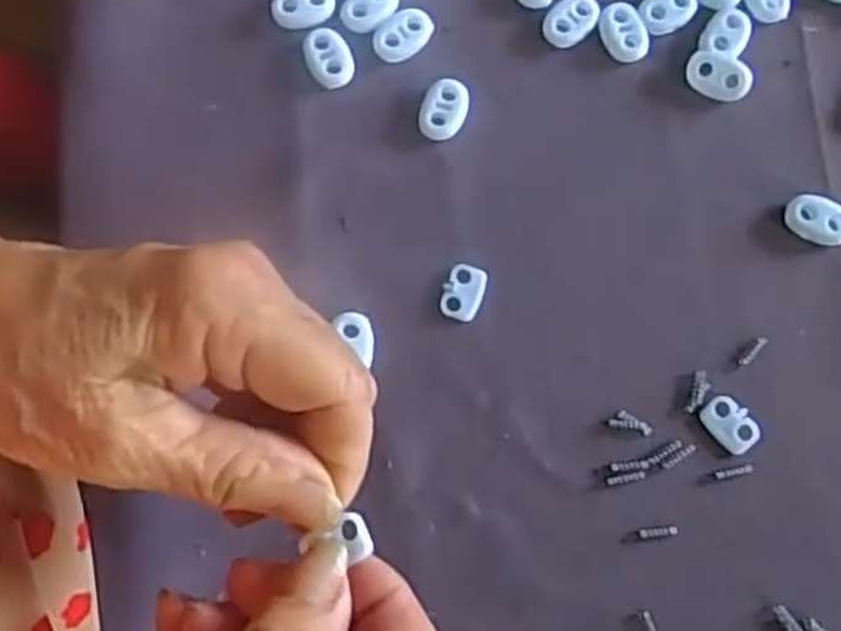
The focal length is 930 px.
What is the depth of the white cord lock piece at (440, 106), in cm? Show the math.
Opposite edges: (443, 78), (443, 141)
Actual span ≈ 2.2 cm
Apparent span = 141 - 78 = 63 px
Distance from the camera = focal length × actual span / apparent span = 930 × 2.2 / 63 = 32.5 cm
